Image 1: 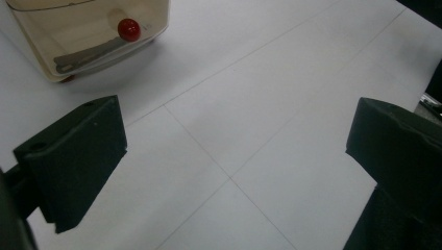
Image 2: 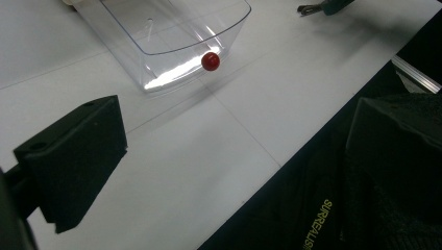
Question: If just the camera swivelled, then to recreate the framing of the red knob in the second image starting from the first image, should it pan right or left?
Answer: left

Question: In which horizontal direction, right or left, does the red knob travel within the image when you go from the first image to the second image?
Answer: right

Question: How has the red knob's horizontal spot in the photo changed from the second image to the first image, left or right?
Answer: left

